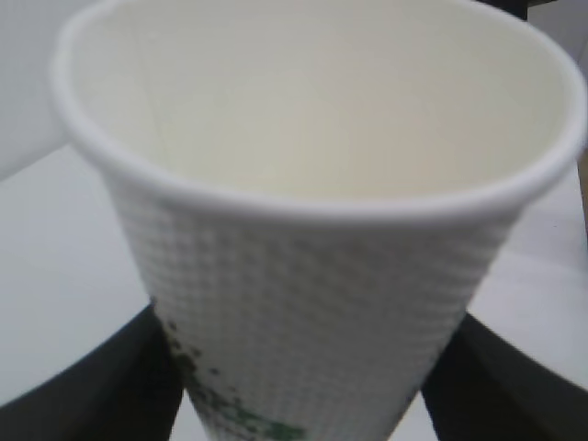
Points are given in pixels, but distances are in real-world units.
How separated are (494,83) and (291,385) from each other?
0.229 feet

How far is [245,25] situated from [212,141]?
2.9 cm

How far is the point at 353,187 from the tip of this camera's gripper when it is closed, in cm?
4.1

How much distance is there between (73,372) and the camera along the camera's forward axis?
0.081 meters

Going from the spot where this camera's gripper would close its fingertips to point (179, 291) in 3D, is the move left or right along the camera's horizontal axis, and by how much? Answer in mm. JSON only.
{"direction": "left", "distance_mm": 20}

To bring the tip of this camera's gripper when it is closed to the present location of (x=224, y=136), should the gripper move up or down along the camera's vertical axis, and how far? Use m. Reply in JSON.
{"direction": "up", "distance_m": 0.050}

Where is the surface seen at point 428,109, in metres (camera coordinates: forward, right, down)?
(0.106, 0.032, -0.022)

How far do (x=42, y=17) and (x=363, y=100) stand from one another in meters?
0.473

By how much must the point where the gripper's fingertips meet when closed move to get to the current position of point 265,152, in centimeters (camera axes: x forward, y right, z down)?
(0.8, -1.1, -4.7)

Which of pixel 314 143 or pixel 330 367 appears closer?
pixel 330 367

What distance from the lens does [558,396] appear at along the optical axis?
72 millimetres

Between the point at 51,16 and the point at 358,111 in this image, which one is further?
the point at 51,16

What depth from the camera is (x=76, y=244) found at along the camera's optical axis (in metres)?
0.416

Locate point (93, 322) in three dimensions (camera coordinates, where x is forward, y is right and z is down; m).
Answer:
(0.347, -0.153, 0.089)

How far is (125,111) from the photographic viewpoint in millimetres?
88

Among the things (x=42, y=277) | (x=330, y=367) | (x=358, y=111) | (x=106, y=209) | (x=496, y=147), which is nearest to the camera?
(x=330, y=367)

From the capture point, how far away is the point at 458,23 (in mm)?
94

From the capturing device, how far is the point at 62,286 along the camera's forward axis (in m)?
0.377

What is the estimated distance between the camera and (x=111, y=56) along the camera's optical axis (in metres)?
0.083

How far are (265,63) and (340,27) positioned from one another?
0.020 m

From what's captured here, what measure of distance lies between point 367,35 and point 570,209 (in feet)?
1.530

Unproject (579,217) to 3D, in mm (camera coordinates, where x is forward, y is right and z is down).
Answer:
(472, 295, 12)

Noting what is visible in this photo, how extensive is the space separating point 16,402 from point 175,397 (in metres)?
0.043

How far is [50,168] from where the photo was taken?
51.6 cm

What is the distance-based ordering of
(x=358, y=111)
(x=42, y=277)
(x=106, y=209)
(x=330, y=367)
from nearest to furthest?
(x=330, y=367)
(x=358, y=111)
(x=42, y=277)
(x=106, y=209)

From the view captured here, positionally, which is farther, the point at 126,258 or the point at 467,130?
the point at 126,258

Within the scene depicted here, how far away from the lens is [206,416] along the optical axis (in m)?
0.096
